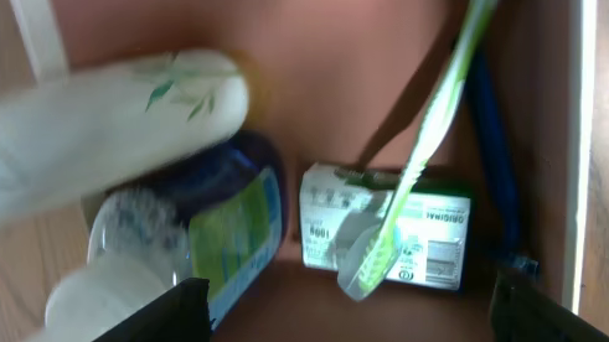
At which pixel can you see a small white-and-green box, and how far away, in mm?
(419, 234), 194 mm

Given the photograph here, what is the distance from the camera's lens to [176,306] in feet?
0.275

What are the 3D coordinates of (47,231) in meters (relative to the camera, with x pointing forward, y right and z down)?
(0.352, -0.210, 0.049)

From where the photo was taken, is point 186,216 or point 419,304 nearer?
point 186,216

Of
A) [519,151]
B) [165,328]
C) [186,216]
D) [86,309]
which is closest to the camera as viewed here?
[165,328]

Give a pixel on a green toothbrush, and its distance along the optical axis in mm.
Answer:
[445, 92], 167 mm

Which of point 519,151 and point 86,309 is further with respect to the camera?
point 519,151

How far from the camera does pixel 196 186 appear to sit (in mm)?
180

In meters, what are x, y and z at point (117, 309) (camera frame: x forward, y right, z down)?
(0.144, -0.063, 0.047)

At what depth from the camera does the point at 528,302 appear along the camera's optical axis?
73 millimetres

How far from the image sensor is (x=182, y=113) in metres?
0.160

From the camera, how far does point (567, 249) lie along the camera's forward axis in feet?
0.376

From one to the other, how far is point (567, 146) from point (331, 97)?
12.7cm

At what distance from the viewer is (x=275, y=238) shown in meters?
0.237

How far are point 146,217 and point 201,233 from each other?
0.021m

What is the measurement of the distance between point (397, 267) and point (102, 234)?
13.5 centimetres

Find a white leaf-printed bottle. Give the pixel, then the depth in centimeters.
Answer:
(89, 128), 12.4 centimeters

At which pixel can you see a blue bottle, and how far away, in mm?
[233, 228], 191 mm

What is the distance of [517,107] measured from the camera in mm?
181

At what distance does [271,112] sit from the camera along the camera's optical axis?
0.234 metres

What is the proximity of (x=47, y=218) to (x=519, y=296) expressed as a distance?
368mm
